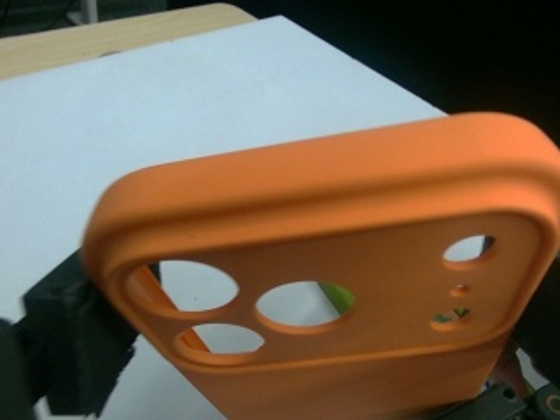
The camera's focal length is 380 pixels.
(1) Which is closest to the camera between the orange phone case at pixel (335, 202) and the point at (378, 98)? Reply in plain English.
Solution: Comparing the orange phone case at pixel (335, 202) with the point at (378, 98), the nearer to the camera is the orange phone case at pixel (335, 202).
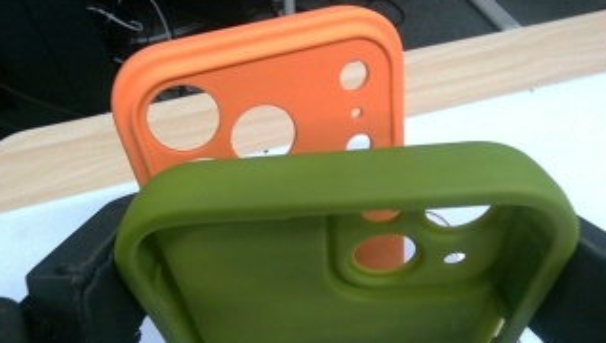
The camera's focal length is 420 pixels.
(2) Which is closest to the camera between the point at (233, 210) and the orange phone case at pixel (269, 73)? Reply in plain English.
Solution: Comparing the point at (233, 210) with the orange phone case at pixel (269, 73), the nearer to the camera is the point at (233, 210).
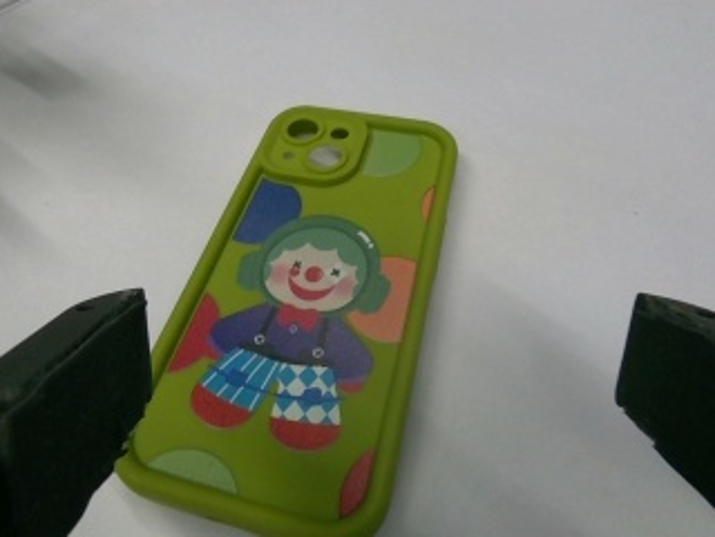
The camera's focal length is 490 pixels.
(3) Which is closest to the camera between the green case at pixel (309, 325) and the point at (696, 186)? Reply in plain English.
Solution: Comparing the green case at pixel (309, 325) with the point at (696, 186), the nearer to the camera is the green case at pixel (309, 325).
